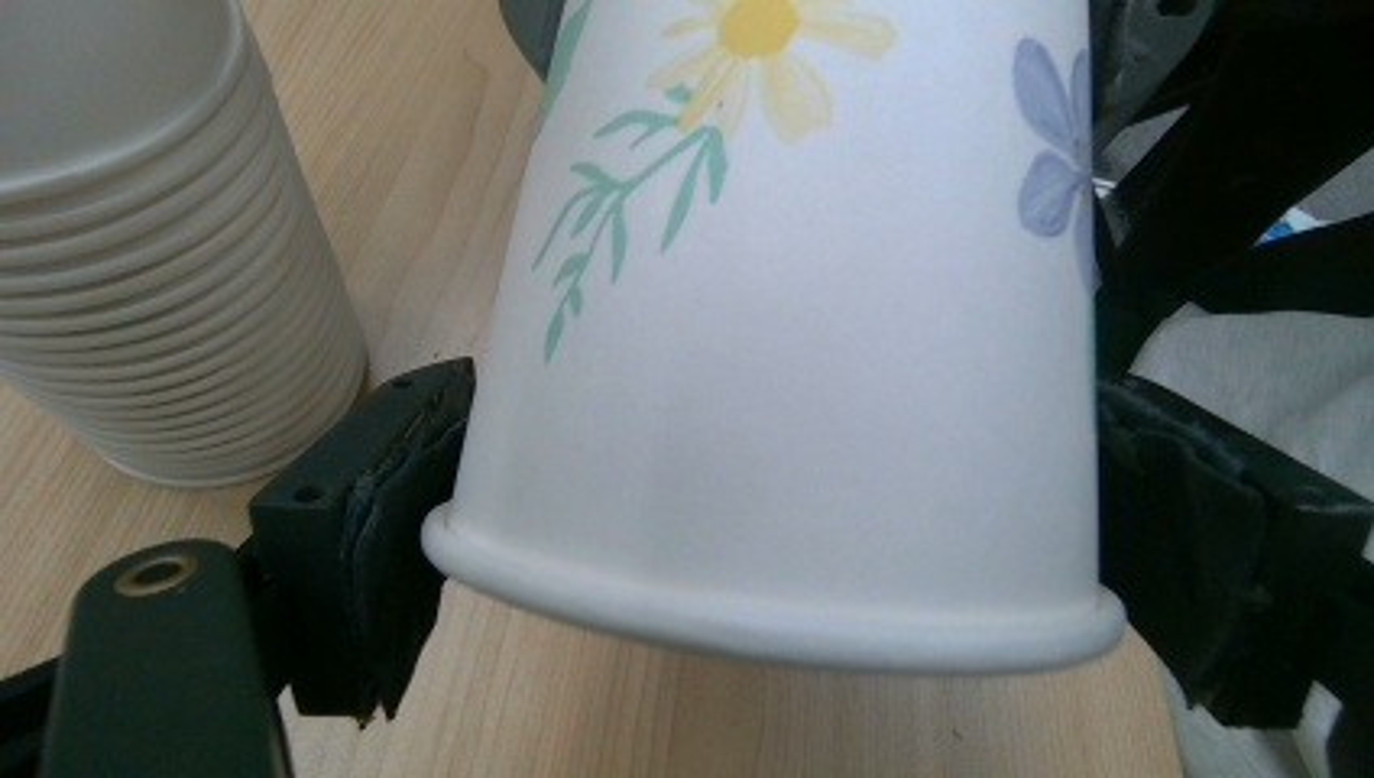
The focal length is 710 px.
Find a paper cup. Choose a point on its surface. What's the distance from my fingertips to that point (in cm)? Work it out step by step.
Where the fingertips would meet: at (749, 402), depth ≈ 11.2 cm
Paper cup: at (779, 471), depth ≈ 5.2 cm
Ahead = object depth − fingertip depth = 5.2 − 11.2 = -6.0 cm
Right of the fingertips ≈ -0.3 cm
Down from the fingertips ≈ 0.4 cm
Straight-line distance = √(ahead² + right² + down²) = √((-6.0)² + (-0.3)² + 0.4²) = 6.0 cm
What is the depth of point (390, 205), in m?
0.238
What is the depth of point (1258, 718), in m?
0.069
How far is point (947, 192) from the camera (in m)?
0.055
